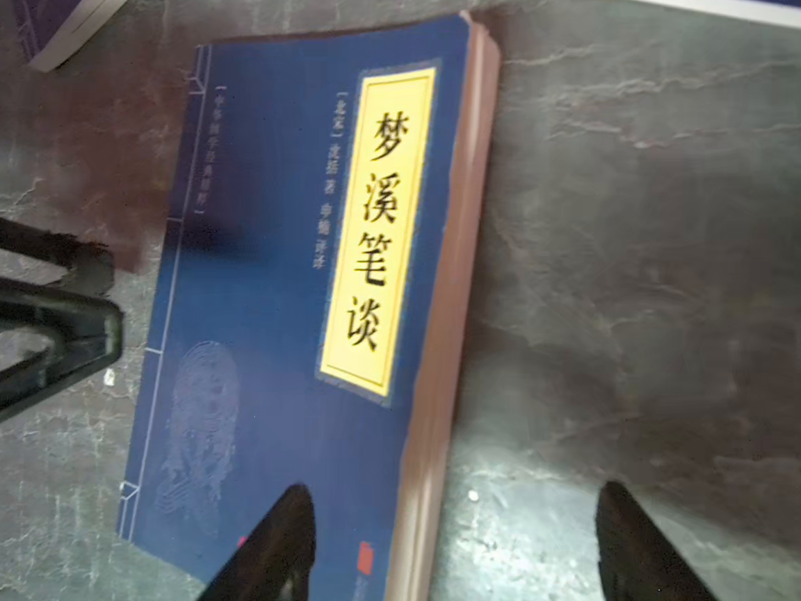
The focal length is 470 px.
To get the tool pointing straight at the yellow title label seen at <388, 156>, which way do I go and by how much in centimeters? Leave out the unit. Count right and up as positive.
(-2.2, +4.6)
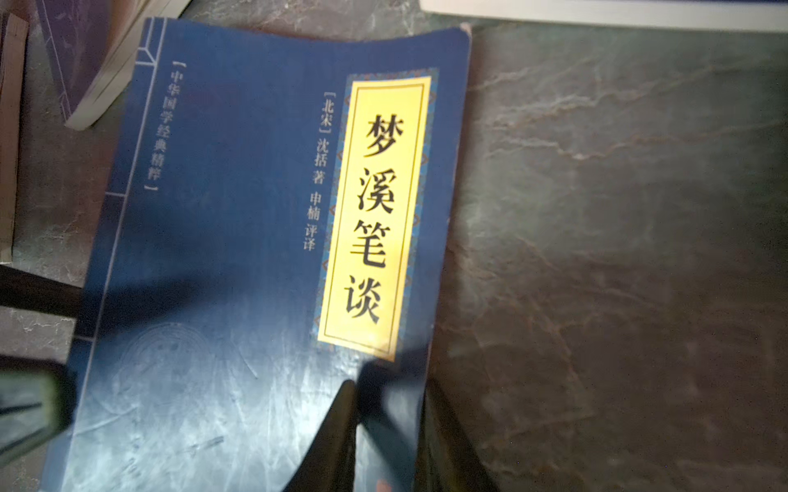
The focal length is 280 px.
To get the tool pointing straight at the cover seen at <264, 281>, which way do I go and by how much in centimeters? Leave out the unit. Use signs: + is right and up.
(-5.1, +2.5)
